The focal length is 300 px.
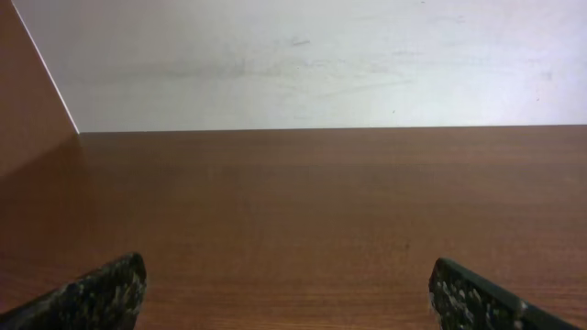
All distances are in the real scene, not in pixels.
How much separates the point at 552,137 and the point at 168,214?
26.18 inches

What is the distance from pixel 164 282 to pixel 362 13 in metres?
0.51

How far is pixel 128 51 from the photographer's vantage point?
586mm

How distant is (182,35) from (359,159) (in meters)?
0.40

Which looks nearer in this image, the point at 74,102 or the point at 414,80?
the point at 414,80

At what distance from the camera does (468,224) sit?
356mm

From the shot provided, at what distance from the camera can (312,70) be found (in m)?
0.57

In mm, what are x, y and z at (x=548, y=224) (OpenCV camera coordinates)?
(301, 69, 348)

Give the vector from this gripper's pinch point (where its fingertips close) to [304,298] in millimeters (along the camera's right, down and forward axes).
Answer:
(11, 92, 186)

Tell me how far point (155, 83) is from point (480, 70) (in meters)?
0.64

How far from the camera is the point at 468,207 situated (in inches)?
15.06

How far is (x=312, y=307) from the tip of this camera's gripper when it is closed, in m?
0.20

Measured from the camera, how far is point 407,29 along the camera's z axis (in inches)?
20.48

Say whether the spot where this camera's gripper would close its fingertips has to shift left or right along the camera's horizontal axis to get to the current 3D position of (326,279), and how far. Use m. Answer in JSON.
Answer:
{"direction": "right", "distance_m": 0.034}

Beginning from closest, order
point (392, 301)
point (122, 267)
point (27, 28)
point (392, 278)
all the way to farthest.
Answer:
1. point (122, 267)
2. point (392, 301)
3. point (392, 278)
4. point (27, 28)

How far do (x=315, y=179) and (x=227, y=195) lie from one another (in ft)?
0.44

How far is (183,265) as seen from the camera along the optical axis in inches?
12.79

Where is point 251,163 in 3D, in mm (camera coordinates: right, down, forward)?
(-74, -4, 517)

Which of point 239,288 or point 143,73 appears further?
point 143,73

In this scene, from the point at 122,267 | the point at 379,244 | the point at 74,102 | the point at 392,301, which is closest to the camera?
the point at 122,267

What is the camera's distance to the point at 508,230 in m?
0.34

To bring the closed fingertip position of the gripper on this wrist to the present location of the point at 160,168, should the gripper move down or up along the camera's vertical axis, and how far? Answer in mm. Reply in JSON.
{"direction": "up", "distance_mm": 30}

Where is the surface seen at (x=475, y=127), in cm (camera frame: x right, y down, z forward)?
(36.3, -7.6, 59.3)

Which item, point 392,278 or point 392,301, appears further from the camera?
point 392,278

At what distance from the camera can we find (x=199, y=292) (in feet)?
0.96

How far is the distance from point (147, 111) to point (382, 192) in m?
0.53

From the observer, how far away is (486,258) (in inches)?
12.17
